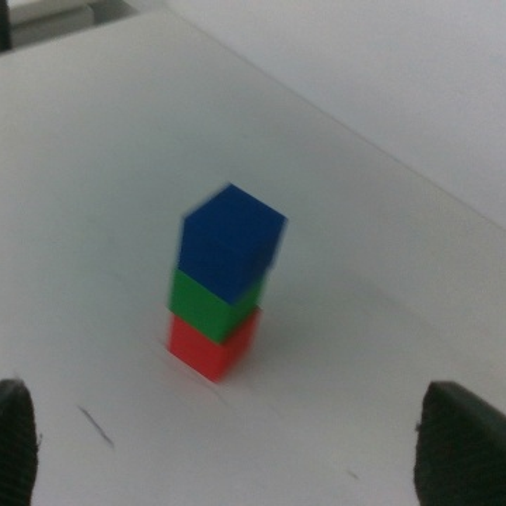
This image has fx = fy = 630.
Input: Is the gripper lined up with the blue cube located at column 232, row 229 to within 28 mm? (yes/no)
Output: no
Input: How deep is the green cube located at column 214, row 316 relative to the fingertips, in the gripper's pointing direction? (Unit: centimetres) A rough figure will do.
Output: 31 cm
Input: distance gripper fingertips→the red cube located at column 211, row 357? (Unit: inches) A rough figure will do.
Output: 14 in
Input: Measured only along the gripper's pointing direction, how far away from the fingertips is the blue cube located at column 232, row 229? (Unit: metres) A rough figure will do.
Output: 0.29 m
